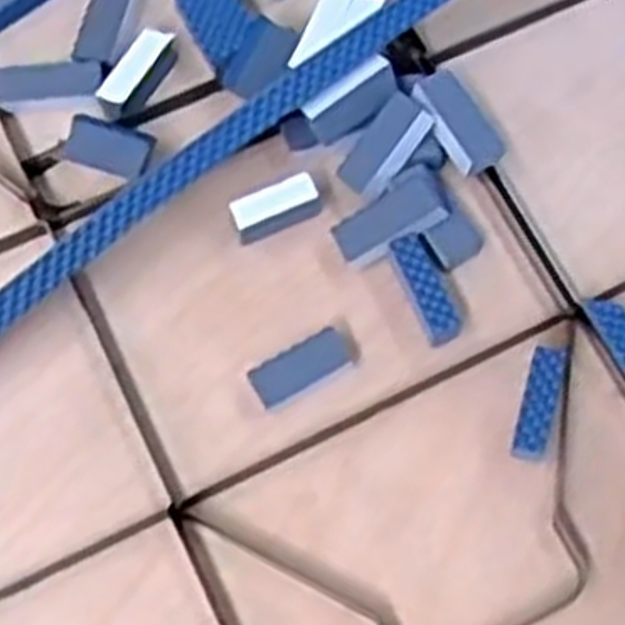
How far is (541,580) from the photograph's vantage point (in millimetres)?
301

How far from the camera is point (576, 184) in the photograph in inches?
13.34

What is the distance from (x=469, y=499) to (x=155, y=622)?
0.269ft

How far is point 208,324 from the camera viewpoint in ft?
1.085

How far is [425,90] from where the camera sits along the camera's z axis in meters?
0.332

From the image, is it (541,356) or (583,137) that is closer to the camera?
(541,356)

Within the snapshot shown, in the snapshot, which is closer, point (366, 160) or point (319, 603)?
point (319, 603)

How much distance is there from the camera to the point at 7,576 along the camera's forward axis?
0.307m

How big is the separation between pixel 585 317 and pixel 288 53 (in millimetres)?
112

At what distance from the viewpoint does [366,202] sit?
1.091ft

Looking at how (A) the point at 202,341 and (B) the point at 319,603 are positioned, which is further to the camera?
(A) the point at 202,341

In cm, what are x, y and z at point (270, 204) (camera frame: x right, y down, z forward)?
(-1.1, -2.9, 32.7)

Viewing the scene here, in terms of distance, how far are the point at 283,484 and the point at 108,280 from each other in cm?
7.6

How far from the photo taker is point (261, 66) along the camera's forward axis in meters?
0.343

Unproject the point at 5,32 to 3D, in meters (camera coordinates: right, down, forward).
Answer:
(-0.090, -0.082, 0.363)

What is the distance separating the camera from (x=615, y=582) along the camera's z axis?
0.975 ft

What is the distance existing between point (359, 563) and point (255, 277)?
0.272ft

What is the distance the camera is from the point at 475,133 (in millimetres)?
329

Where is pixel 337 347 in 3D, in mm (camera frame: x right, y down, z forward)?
(7, 9, 319)

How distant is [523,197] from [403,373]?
6.0 cm
